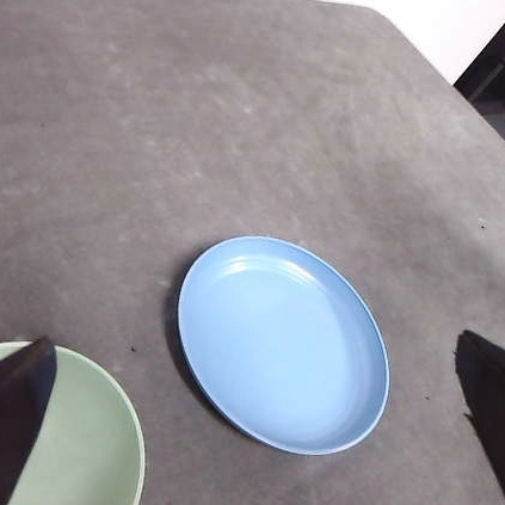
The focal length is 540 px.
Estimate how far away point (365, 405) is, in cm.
46.0
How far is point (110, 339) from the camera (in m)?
0.41
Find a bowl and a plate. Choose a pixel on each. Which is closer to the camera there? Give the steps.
Bowl: pixel (88, 433), depth ≈ 35.4 cm
Plate: pixel (279, 343), depth ≈ 47.6 cm
Depths: 35.4 < 47.6
Closer to the camera: bowl
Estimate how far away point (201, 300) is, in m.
0.46
